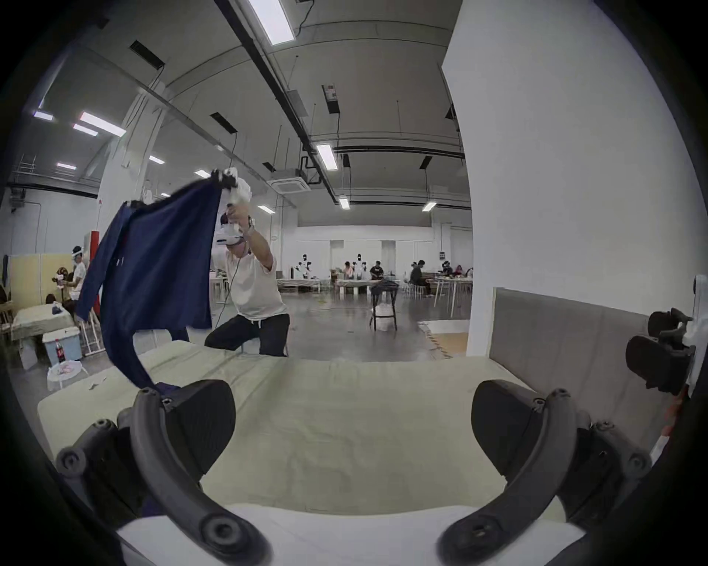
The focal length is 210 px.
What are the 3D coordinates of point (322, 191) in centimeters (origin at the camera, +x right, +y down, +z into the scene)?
(-138.0, -405.3, 853.3)

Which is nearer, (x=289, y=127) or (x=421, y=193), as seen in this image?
(x=289, y=127)

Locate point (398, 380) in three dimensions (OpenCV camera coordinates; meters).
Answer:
(0.184, 0.407, 0.813)

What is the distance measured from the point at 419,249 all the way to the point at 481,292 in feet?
24.815

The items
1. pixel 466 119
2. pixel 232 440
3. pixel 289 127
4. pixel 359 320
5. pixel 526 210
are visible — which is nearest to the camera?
pixel 232 440

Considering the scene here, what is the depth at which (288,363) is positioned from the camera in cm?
95.6

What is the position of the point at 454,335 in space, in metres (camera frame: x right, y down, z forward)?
(1.431, 0.740, 2.741)

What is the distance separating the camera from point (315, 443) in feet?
1.478

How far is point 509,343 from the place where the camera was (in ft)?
2.605

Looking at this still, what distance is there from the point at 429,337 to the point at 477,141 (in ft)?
7.948

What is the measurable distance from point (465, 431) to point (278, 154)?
868.7 centimetres

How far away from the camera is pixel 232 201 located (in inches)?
24.14

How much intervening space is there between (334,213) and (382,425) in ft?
28.697

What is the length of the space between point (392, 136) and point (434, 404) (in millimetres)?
7264

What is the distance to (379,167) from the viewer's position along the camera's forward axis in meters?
7.973

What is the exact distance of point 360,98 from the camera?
13.192 ft

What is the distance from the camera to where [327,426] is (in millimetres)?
525

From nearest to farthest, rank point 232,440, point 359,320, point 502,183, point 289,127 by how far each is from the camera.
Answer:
point 232,440 → point 502,183 → point 359,320 → point 289,127

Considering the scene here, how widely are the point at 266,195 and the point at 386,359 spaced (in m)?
9.512

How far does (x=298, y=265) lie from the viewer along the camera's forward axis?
8.465 meters

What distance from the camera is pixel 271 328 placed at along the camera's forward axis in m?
1.239

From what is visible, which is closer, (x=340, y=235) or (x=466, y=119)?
(x=466, y=119)
